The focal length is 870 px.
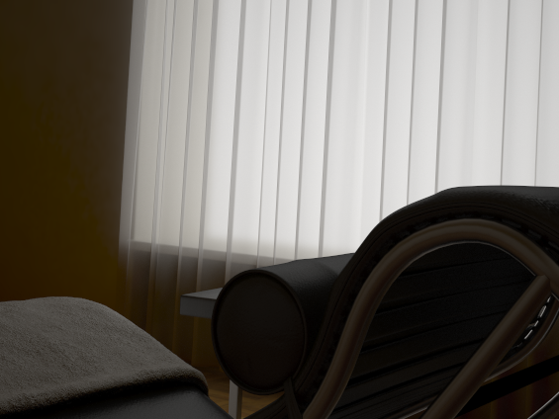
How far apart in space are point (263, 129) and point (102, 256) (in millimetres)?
1084

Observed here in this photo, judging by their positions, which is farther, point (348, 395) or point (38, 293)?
point (38, 293)

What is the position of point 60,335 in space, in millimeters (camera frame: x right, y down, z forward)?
(-407, 234, 1685)

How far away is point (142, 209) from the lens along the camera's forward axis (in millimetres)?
3646

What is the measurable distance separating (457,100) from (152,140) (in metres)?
1.40

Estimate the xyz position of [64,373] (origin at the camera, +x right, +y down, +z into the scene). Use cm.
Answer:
(-37, 28, 156)

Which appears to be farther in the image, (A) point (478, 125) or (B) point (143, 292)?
(B) point (143, 292)

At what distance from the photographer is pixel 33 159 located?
4.23 metres

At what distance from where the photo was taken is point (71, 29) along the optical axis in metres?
4.06

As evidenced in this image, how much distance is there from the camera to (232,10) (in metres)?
3.35

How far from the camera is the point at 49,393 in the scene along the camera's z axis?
147 cm

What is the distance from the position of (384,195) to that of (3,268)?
2.26 m

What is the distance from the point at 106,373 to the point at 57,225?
262 centimetres

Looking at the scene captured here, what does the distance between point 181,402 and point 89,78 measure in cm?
262

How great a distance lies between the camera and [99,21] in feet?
12.9

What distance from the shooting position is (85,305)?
1853 millimetres

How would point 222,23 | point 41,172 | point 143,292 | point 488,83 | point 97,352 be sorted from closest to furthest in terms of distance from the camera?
point 97,352
point 488,83
point 222,23
point 143,292
point 41,172

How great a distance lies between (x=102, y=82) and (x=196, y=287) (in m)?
1.11

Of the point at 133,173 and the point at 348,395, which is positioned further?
the point at 133,173

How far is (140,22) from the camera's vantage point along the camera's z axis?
3663 millimetres

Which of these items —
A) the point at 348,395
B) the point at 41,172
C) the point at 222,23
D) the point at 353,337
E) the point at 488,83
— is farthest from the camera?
the point at 41,172

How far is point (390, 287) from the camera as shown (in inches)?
34.2

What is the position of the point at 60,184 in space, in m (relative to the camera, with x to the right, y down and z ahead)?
(-1.01, -0.12, 4.11)
